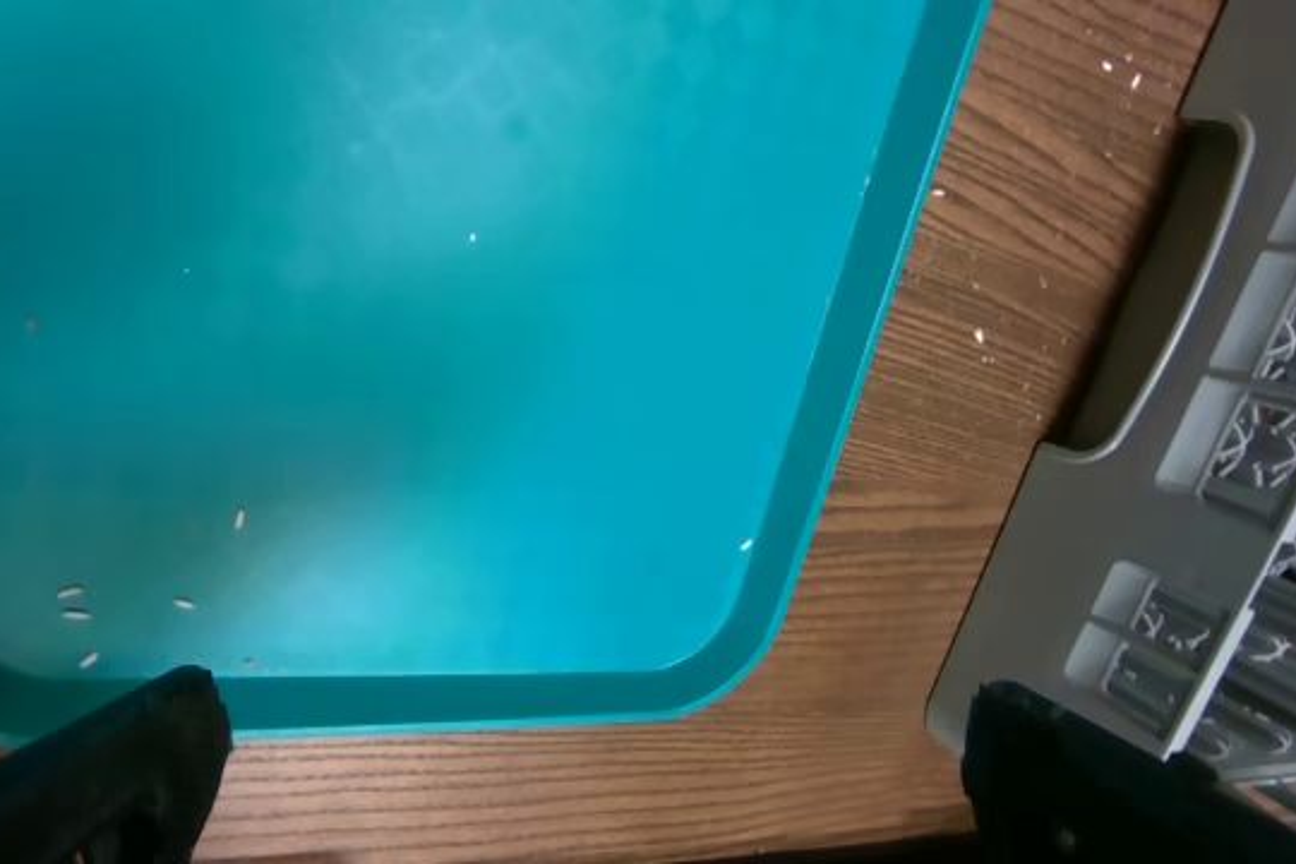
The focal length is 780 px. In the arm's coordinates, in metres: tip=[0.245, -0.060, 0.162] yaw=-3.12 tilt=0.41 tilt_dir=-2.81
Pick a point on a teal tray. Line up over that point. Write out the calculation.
Teal tray: pixel (363, 296)
Spot straight below the gripper: (386, 372)
Gap right in the picture ≈ -0.005 m
Gap up in the picture ≈ 0.024 m
Picture right, in the arm's axes = (cos(yaw), sin(yaw)) = (cos(-3.12), sin(-3.12)) = (-1.000, -0.022)
Picture up, in the arm's axes = (-sin(yaw), cos(yaw)) = (0.022, -1.000)
Move = gap right × picture right + gap up × picture up = -0.005 × (-1.000, -0.022) + 0.024 × (0.022, -1.000) = (0.006, -0.024) m
New position = tip + move = (0.245, -0.060) + (0.006, -0.024) = (0.251, -0.084) m
Distance to move = √(0.006² + (-0.024)²) = 0.025 m
Already lined up (within 0.02 m)? 0.025 ≥ 0.02, so no
